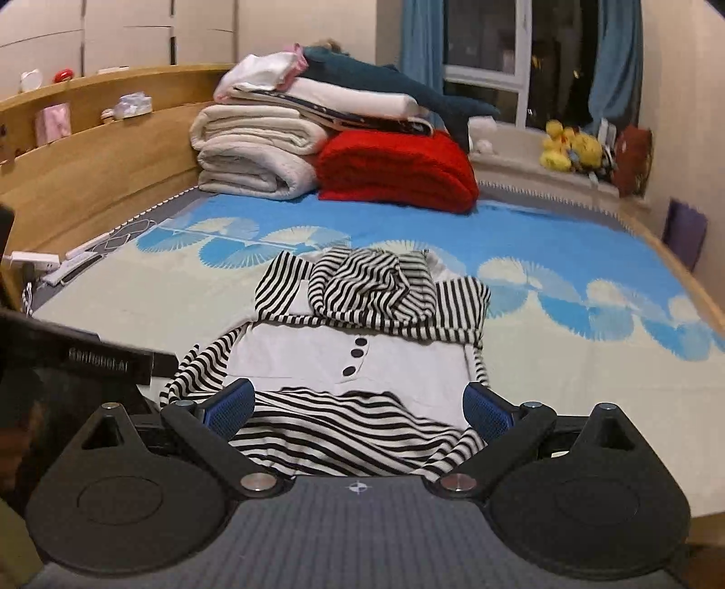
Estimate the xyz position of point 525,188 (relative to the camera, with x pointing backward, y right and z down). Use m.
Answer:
(-1.512, 0.847, -0.602)

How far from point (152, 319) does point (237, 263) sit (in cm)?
28.2

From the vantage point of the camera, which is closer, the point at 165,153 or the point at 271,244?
the point at 271,244

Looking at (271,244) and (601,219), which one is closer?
(271,244)

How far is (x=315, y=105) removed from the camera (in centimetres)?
119.2

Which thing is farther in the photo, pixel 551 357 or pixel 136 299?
pixel 136 299

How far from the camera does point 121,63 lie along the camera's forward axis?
0.909m

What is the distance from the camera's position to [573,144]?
1.416 metres

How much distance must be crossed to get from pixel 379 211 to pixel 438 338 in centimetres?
72.0

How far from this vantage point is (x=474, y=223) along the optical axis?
3.720ft

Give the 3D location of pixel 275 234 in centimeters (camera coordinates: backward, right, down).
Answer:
(-100.4, -25.7, -22.2)

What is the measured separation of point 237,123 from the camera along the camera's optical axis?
1.256 m

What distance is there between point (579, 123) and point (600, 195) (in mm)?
975

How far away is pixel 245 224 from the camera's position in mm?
1080

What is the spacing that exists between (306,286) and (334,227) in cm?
39.8

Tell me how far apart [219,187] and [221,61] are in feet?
3.008

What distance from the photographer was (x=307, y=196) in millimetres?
1326

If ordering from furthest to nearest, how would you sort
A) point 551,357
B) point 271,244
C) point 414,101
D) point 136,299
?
point 414,101
point 271,244
point 136,299
point 551,357

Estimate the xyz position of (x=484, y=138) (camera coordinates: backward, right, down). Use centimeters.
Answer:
(-152.5, 64.5, -87.4)

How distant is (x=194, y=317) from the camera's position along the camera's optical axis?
657 mm

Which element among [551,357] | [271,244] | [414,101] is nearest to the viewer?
[551,357]

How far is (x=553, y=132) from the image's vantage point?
1.497 m

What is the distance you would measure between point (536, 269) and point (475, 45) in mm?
2118
